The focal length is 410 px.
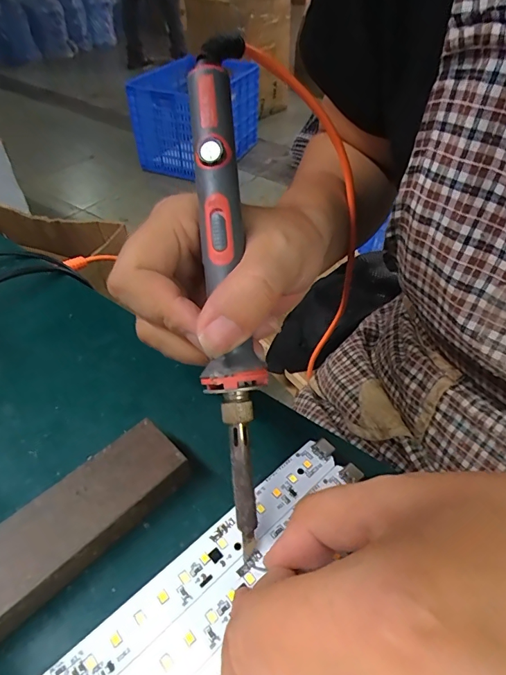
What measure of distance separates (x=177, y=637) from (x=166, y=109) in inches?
95.41

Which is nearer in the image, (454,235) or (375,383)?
(454,235)

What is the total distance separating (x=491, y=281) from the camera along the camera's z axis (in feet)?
0.69

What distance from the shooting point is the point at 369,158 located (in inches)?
12.34

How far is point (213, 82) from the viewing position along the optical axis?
171 millimetres

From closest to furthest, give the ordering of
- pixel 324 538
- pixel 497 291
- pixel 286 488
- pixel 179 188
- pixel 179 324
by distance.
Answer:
pixel 324 538, pixel 179 324, pixel 286 488, pixel 497 291, pixel 179 188

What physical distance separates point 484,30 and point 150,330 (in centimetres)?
18.8

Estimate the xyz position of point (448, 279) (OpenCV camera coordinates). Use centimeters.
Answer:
(10.6, -3.1, 22.3)

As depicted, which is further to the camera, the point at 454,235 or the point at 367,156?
the point at 367,156

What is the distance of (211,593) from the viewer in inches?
6.29

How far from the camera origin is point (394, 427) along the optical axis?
1.004 ft

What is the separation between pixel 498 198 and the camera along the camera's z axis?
0.642 ft

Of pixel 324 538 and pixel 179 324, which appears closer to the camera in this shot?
pixel 324 538

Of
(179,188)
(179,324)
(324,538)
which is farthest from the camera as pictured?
(179,188)

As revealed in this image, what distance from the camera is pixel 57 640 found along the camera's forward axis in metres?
0.16

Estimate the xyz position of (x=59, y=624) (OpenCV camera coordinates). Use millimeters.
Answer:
(-75, 111, 160)

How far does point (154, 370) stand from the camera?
244 mm

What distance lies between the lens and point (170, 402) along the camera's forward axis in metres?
0.23

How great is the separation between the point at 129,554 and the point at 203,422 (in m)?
0.07

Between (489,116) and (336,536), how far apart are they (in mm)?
188

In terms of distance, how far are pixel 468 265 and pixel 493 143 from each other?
0.06 metres

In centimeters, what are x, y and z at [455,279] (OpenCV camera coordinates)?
(10.8, -3.1, 22.0)

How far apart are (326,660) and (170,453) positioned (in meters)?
0.11
